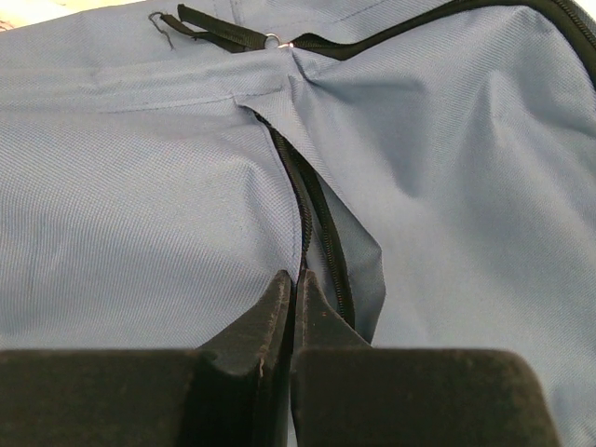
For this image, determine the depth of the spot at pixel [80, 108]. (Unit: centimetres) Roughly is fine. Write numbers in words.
Twenty-three centimetres.
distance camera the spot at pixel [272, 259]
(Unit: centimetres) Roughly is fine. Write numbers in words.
Twenty-one centimetres.
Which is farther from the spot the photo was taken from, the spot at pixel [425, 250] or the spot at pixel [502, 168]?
The spot at pixel [425, 250].
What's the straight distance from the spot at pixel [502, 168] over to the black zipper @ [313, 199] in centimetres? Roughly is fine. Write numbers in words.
Ten centimetres.
